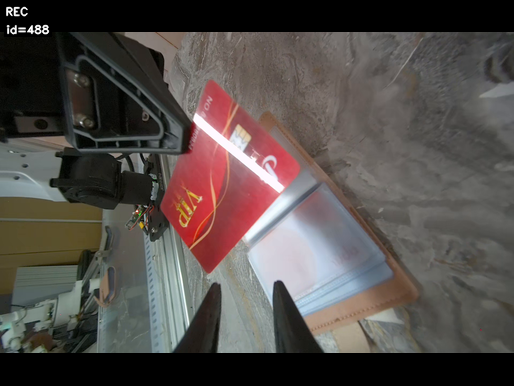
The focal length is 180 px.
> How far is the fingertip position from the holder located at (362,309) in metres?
Roughly 0.081 meters.
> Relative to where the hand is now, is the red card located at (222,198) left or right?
Left.
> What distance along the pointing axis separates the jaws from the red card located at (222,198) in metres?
Roughly 0.018 meters.
